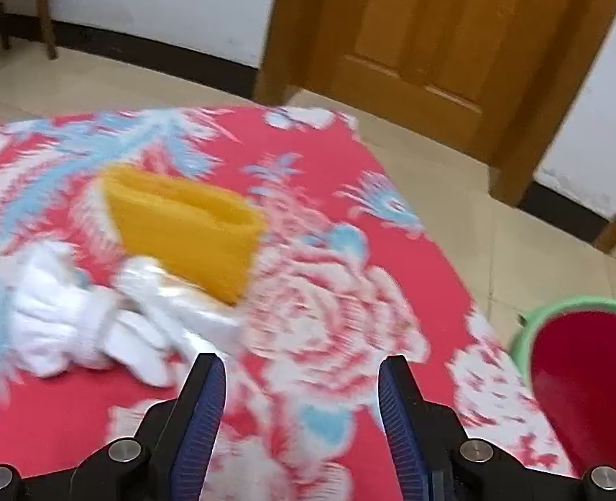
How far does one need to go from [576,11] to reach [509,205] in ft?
2.306

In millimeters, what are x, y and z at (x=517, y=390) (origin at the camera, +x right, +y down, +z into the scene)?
(133, 89, 249)

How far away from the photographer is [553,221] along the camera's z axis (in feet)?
4.559

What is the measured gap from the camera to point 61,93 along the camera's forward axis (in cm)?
134.5

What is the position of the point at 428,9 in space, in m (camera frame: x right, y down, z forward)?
(0.405, -0.805, 1.293)

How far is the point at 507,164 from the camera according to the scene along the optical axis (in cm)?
134.1

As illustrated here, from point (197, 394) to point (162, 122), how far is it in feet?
1.052

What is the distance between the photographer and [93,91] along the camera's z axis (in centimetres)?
138.3

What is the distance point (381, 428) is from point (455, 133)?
1503 millimetres

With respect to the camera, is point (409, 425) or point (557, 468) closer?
point (409, 425)

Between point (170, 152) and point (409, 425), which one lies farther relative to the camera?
point (170, 152)

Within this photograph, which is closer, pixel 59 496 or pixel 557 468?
pixel 59 496

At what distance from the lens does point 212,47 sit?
1435 millimetres

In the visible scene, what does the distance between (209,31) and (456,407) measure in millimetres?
1509

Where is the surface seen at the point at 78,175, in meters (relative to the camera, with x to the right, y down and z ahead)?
(-0.171, -0.056, 0.297)

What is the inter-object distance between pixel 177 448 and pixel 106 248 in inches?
8.23

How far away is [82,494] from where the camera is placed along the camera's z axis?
0.061 m

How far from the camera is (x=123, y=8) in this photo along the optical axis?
1411mm

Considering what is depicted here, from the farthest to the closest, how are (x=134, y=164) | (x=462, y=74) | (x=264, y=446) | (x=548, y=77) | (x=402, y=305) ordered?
(x=462, y=74), (x=548, y=77), (x=134, y=164), (x=402, y=305), (x=264, y=446)

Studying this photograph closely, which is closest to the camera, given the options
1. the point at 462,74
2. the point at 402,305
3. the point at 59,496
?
the point at 59,496

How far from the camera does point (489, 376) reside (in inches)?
9.98

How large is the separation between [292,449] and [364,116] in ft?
5.039

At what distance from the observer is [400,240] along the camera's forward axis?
32.3 centimetres
